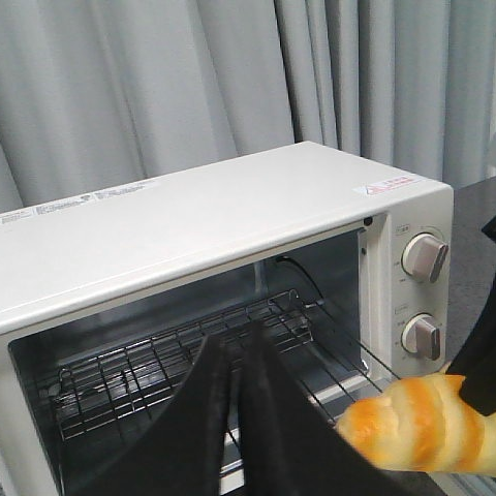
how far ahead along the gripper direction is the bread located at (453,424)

0.106 m.

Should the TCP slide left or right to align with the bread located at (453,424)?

Right.

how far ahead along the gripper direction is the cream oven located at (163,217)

0.274 m.

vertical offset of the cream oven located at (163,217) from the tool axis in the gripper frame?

0.059 m down.

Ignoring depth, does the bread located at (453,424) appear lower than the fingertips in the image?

Yes.

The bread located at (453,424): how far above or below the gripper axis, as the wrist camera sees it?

0.109 m down.

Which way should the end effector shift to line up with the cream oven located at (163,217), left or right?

Left.

